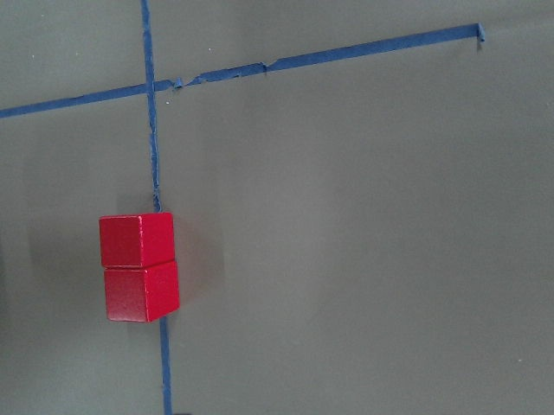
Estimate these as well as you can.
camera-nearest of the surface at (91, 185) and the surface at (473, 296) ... The surface at (473, 296).
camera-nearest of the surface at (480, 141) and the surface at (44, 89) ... The surface at (480, 141).
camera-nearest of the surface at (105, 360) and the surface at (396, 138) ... The surface at (396, 138).
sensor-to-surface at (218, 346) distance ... 400 millimetres.
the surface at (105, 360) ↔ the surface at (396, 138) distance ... 389 millimetres.
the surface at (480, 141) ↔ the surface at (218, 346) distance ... 303 millimetres.
